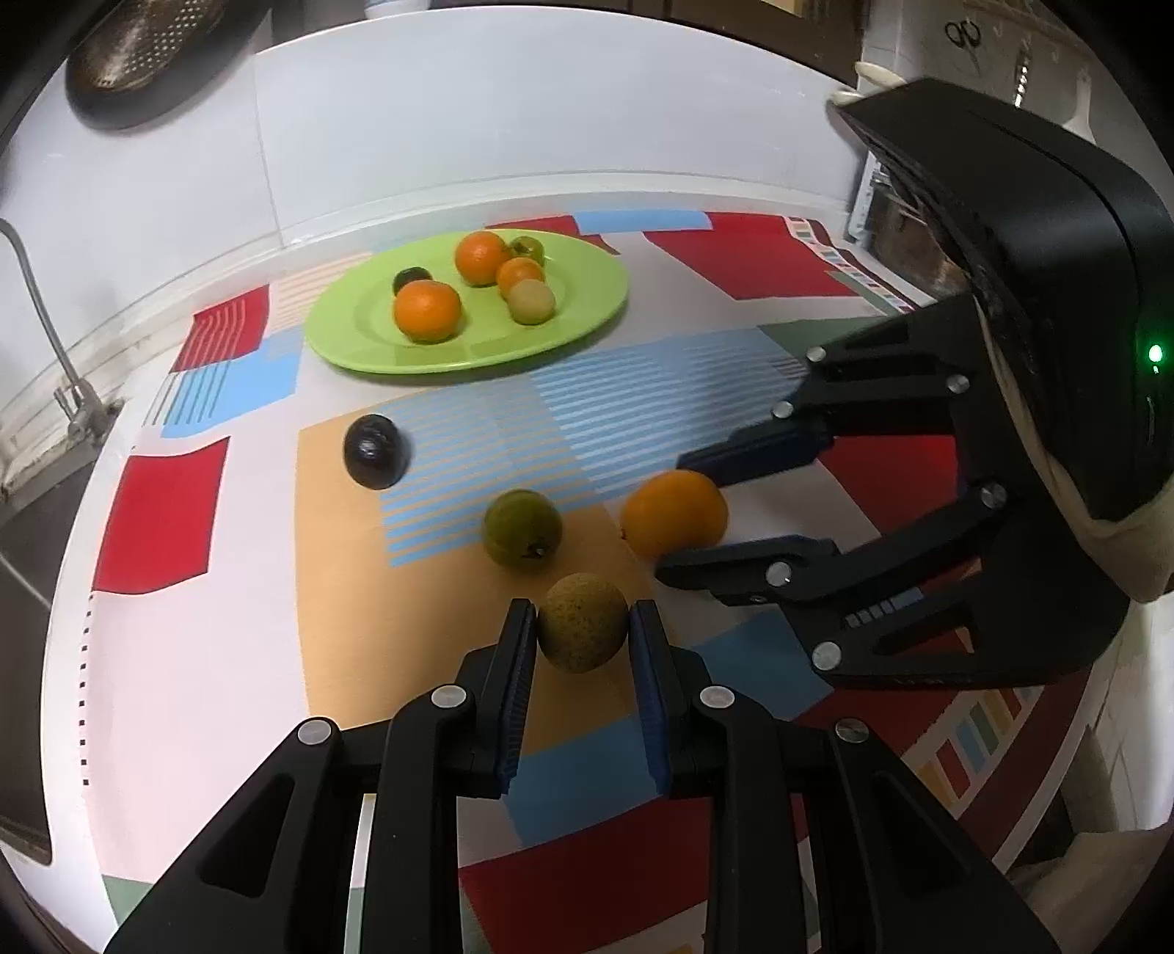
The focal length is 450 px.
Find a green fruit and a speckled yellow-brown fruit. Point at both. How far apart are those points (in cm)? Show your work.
Green fruit: at (523, 529), depth ≈ 14.3 cm
Speckled yellow-brown fruit: at (582, 624), depth ≈ 11.2 cm
Difference across the image ≈ 2.9 cm
Depth difference = 14.3 - 11.2 = 3.1 cm
Straight-line distance = √(difference across the image² + depth difference²) = √(2.9² + 3.1²) = 4.2 cm
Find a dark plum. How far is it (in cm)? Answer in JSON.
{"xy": [376, 461], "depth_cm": 16.7}
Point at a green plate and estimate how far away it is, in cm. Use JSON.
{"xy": [352, 330], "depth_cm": 24.0}
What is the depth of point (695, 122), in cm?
34.2
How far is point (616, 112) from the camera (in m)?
0.315
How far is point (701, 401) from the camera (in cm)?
22.3
